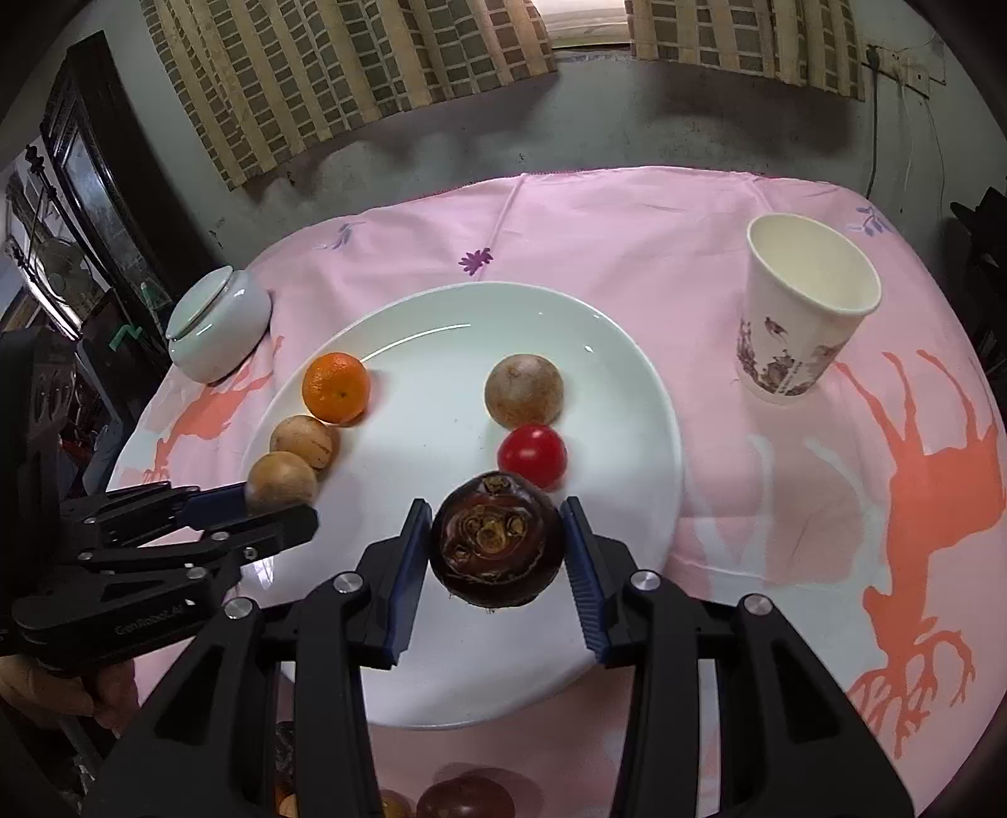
Question: Which has less clearance from the photo's top edge, the paper cup or the small red tomato at x=533, y=450?
A: the paper cup B: the small red tomato
Answer: A

Question: If the arm picks up the dark purple fruit at x=498, y=540 and sets it down on the paper cup, is its sideways motion in the image rightward?
A: yes B: no
Answer: A

Question: Listing them right to left as the camera sees them, which should I name first, the small red tomato at x=533, y=450 or the paper cup?
A: the small red tomato B: the paper cup
Answer: B

Question: Suppose a lens blur is added that grows stronger with distance from the camera. Which of the dark purple fruit at x=498, y=540 or the small red tomato at x=533, y=450 would be less blurred?
A: the dark purple fruit B: the small red tomato
Answer: A

Question: Photographed from the same distance, which would take up more pixels in the image, the white bowl at x=218, y=322 or the dark purple fruit at x=498, y=540?
A: the white bowl B: the dark purple fruit
Answer: A

